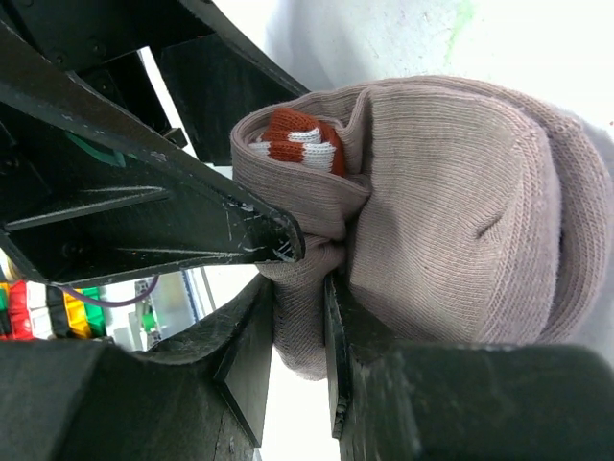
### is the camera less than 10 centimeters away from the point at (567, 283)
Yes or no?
yes

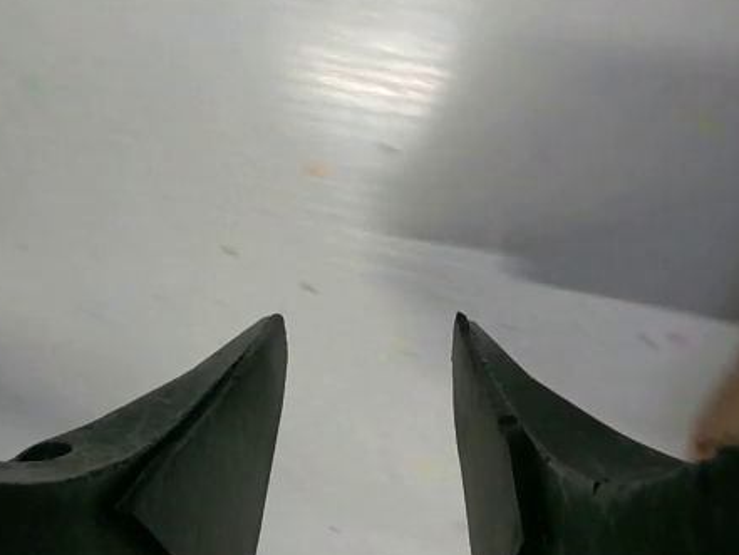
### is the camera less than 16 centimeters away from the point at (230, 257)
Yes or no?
no

